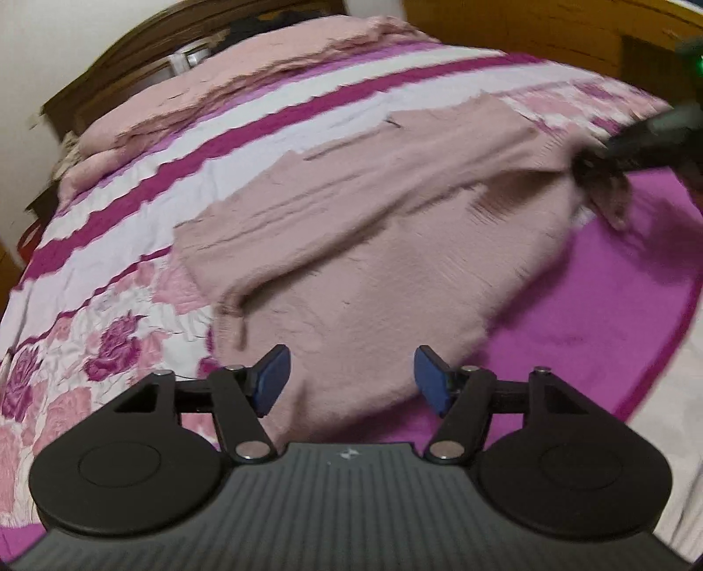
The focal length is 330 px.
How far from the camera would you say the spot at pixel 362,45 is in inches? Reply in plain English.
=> Roughly 43.2 in.
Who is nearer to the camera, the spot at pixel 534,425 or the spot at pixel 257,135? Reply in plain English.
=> The spot at pixel 534,425 is the nearer one.
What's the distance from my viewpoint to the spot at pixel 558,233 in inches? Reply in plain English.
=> I'd say 7.5 in.
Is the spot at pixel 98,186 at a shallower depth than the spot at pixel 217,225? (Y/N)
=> N.
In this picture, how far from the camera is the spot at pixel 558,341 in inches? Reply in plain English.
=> Looks like 7.0 in.
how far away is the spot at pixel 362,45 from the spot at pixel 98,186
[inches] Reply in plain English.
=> Around 43.8 in.
